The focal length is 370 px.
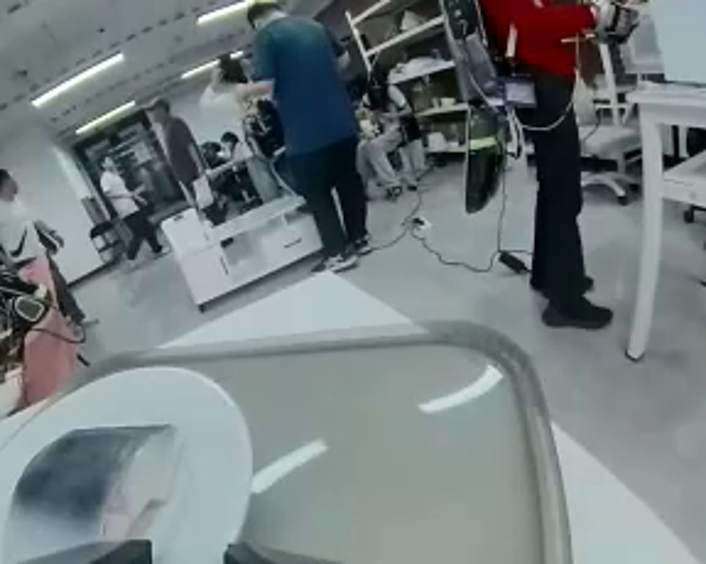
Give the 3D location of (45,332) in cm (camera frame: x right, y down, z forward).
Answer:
(-130.3, 17.3, 121.3)

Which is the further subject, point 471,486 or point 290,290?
point 290,290

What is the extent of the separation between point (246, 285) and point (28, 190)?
3.855 meters

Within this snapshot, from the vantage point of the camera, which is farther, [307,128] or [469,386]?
[307,128]

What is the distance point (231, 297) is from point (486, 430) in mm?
2442

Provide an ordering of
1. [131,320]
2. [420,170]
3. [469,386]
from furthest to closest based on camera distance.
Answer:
[420,170] > [131,320] > [469,386]

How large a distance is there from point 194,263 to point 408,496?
2375 mm

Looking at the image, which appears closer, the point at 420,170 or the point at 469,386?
the point at 469,386

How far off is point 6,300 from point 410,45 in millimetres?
4664

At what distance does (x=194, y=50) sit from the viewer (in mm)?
5149

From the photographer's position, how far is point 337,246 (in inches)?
94.03

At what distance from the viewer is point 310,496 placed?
0.470 feet

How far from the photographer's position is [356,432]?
6.89 inches

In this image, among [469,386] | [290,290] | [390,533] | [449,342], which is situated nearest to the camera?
[390,533]

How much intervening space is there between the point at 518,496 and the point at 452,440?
0.038 meters

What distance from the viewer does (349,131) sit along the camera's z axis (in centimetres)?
213.5

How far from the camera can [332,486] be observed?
14.7cm

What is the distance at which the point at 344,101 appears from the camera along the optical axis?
2094 mm

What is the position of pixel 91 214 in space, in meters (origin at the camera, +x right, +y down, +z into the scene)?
(-3.396, -1.089, 4.211)

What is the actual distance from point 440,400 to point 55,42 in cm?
477.8

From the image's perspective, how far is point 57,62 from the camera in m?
3.201

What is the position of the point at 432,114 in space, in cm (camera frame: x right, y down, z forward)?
(91.9, -177.8, 418.3)

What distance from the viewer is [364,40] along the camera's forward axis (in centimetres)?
460.7
